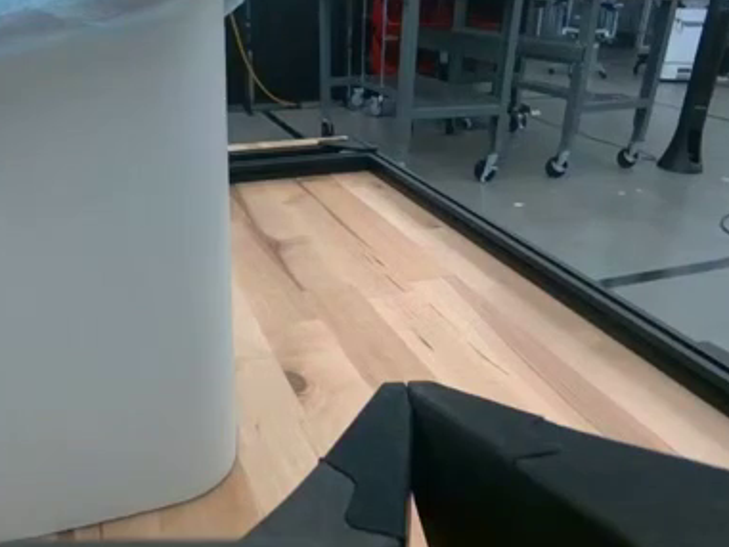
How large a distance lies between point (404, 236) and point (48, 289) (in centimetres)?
41.7

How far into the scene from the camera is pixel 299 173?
0.772m

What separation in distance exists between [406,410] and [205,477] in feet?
0.734

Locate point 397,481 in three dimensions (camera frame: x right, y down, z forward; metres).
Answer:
(0.004, 0.024, 0.070)

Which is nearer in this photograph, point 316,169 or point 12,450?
point 12,450

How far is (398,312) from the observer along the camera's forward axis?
0.461 meters

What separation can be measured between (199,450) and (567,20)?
384.3cm

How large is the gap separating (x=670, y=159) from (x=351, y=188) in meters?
3.655

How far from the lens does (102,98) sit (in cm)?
19.3

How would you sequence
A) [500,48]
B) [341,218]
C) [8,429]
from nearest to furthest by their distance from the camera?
1. [8,429]
2. [341,218]
3. [500,48]

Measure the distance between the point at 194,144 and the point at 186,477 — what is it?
15.5cm

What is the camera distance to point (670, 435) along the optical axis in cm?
34.5

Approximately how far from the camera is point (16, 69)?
0.596 ft

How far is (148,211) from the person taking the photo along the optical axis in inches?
8.52

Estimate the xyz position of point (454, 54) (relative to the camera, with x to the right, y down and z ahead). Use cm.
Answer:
(50.7, -124.6, 359.0)

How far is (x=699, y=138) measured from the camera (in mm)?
3802

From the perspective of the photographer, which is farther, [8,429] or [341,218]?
[341,218]

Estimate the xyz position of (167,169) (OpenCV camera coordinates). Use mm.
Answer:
(-68, -36, 213)

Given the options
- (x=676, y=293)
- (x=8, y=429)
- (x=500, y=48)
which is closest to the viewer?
(x=8, y=429)

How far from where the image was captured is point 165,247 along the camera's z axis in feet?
0.738

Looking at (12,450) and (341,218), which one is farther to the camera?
(341,218)

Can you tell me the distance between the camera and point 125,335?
0.234 metres
